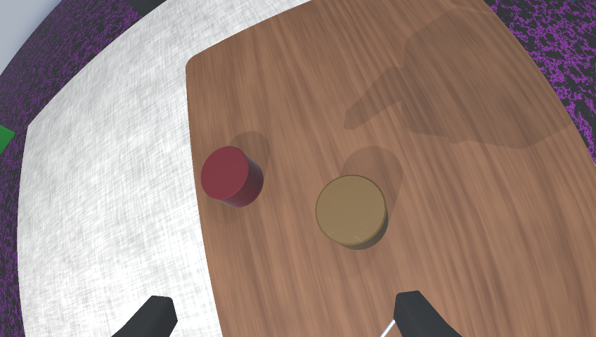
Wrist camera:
The surface at (107, 107) and the surface at (493, 159): which of them is farther from the lens?
The surface at (107, 107).
Estimate how far from the lens the cylinder near (352, 212) is. A rough figure will do.
22 cm.
I'm trying to figure out if the surface at (162, 15) or the surface at (523, 113) is closer to the camera. Which?
The surface at (523, 113).
does the surface at (325, 20) sit closer to the lens than the surface at (452, 321) does
No.
Depth to the surface at (576, 175), please. A rough figure will do.
20 cm.
Using depth, how far is the surface at (452, 321) from the cylinder near (352, 212)? A rough figure will do.
13 cm.
